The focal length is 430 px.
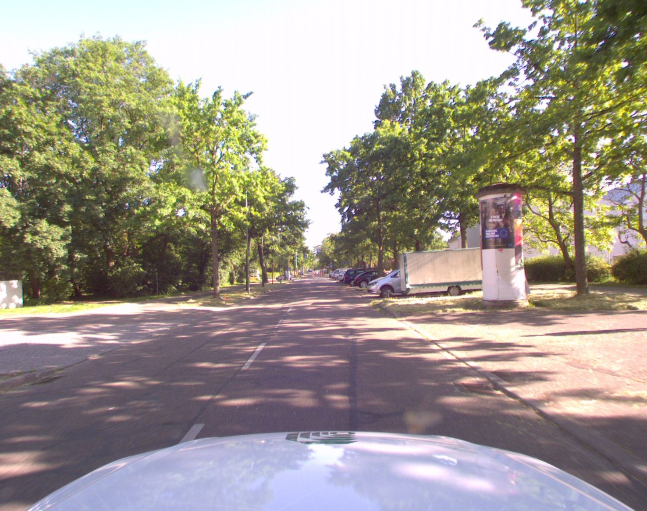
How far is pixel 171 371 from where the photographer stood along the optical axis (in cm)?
716

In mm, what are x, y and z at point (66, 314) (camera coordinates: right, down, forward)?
(-12059, 2718, 19559)

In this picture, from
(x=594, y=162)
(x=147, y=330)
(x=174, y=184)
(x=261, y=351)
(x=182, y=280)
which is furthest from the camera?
(x=182, y=280)

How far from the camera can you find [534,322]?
1124 cm

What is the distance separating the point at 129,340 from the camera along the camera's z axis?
11616mm

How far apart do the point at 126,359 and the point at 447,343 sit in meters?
6.68

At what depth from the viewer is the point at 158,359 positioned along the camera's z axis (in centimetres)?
839

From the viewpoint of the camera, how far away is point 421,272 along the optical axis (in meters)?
20.2

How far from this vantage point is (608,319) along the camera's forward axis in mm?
10953

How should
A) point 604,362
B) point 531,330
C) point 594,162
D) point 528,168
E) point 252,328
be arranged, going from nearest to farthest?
1. point 604,362
2. point 531,330
3. point 252,328
4. point 594,162
5. point 528,168

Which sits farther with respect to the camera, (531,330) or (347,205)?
(347,205)

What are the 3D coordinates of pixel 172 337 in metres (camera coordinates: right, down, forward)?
(-4.22, 2.27, 11.67)

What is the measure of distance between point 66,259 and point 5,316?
15.3 feet

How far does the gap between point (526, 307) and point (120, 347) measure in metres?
12.2

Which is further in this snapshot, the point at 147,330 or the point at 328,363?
the point at 147,330

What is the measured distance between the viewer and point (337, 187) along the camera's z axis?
3021cm

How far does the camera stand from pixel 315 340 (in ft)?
31.4

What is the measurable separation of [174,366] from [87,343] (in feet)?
16.4

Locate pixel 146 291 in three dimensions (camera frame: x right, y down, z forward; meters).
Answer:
(-15.19, 3.09, 35.89)

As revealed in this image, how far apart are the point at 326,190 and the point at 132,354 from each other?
22590 millimetres

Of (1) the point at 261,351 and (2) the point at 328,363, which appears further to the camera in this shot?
(1) the point at 261,351

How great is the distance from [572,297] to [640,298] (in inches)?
78.0

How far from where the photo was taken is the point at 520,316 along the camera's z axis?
1241 centimetres
